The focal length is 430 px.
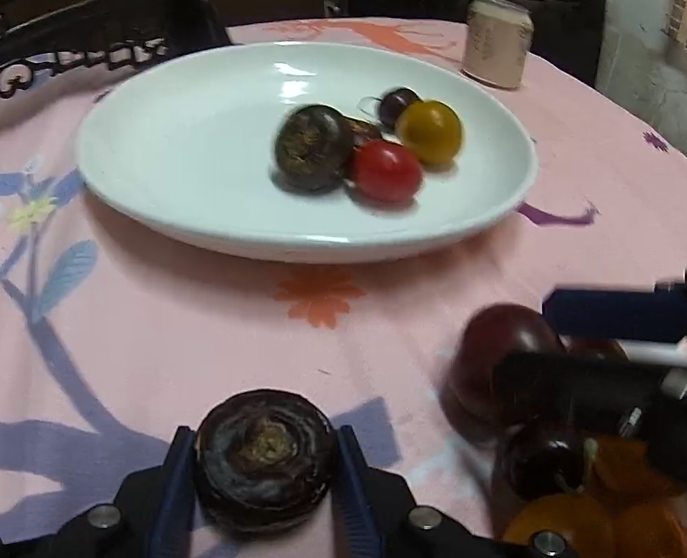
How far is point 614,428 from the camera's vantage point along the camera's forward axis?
7.6 cm

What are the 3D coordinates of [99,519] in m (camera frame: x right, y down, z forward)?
(-0.045, 0.046, 0.063)

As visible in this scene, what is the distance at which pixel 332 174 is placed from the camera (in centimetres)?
19.7

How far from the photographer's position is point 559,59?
4.682ft

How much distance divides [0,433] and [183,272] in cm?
10.0

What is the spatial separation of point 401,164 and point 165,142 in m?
0.14

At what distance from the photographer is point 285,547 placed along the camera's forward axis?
10.4 cm

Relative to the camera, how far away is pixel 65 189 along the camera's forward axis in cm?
20.9

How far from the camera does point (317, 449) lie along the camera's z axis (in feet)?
0.35

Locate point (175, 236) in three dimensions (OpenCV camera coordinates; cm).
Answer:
(-6.1, -1.7, 15.0)

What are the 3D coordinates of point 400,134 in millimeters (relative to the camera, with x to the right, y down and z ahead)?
(34, -81, 230)

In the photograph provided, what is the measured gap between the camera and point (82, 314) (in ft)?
0.49

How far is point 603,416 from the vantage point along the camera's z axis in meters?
0.08

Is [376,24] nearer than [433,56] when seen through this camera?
No

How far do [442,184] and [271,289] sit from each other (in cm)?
11.6

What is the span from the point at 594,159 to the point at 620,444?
268 millimetres

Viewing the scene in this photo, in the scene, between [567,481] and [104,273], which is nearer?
[567,481]

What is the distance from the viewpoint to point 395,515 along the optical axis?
0.264ft

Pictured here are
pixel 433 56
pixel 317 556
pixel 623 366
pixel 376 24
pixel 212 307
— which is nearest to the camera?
pixel 623 366

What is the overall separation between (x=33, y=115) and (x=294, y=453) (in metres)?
0.37

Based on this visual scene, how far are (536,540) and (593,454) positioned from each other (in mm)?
69

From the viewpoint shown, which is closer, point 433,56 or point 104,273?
point 104,273

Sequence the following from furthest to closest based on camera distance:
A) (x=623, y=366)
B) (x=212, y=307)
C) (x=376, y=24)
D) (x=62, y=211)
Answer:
(x=376, y=24) → (x=62, y=211) → (x=212, y=307) → (x=623, y=366)
